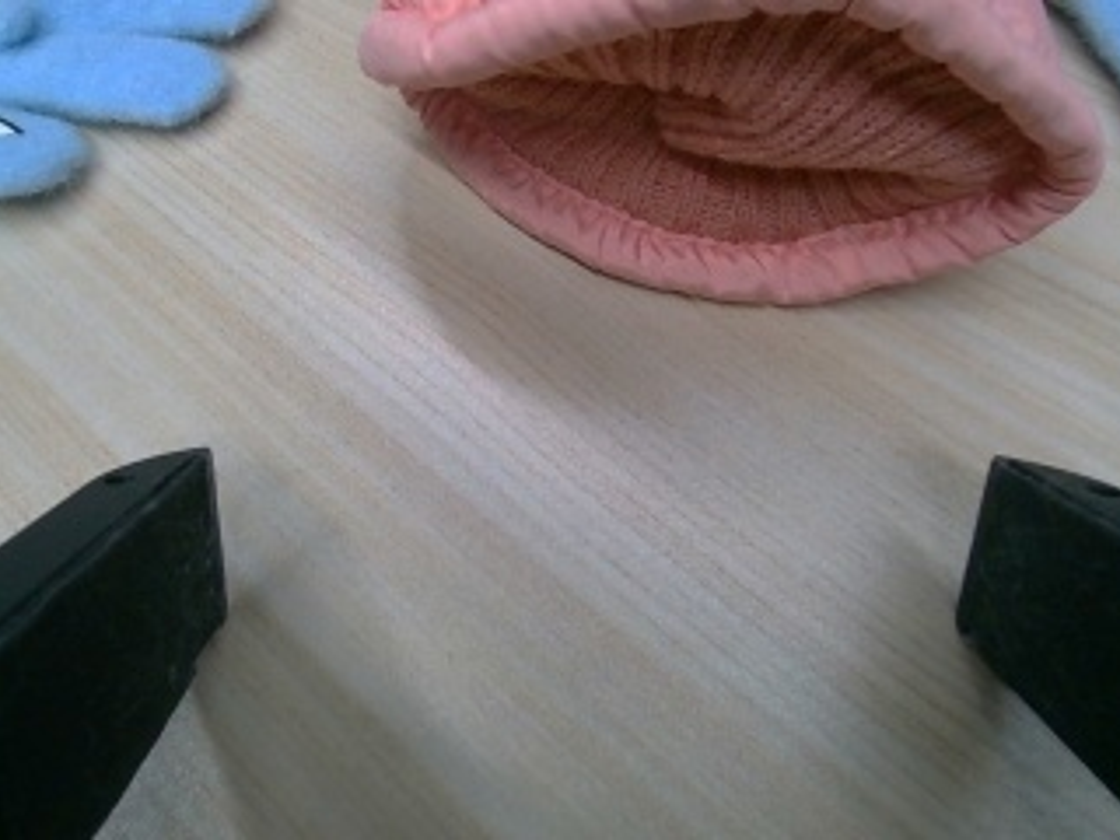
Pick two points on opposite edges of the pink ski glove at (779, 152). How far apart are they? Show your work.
Actual size ≈ 9.2 cm
Opposite edges: (435, 152), (1100, 152)
Size in pixels = 1100 − 435 = 665 px
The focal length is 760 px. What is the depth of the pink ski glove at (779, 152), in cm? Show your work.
Depth = focal length × actual size / size in pixels = 760 × 9.2 / 665 = 10.5 cm
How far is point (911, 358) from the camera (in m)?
0.114
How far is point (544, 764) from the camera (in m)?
0.089
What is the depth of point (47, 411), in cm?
11.0
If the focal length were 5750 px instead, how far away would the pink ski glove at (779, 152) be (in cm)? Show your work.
Depth = focal length × actual size / size in pixels = 5750 × 9.2 / 665 = 79.5 cm
